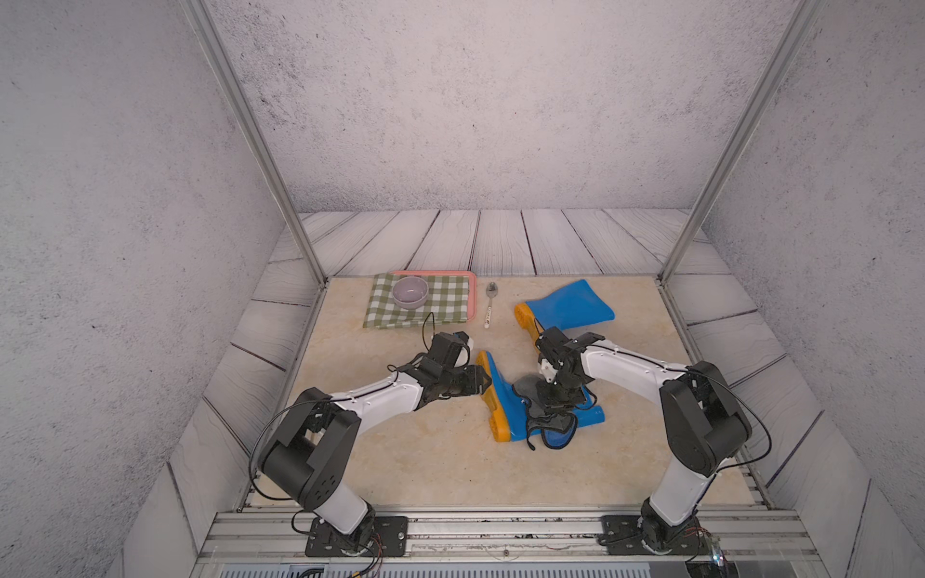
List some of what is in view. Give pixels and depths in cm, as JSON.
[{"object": "purple bowl", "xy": [410, 292], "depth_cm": 113.9}, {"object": "metal spoon white handle", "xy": [491, 289], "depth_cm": 118.1}, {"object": "pink tray", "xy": [471, 275], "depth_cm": 122.9}, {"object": "green checkered cloth", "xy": [447, 301], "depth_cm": 116.3}]
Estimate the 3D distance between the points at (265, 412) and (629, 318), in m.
1.066
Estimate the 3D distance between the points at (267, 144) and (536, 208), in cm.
73.5
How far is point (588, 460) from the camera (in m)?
0.846
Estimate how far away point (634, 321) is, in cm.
111.6
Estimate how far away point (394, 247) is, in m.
1.177
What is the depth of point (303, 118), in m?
0.879
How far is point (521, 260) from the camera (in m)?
1.227
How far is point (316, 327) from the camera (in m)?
1.113
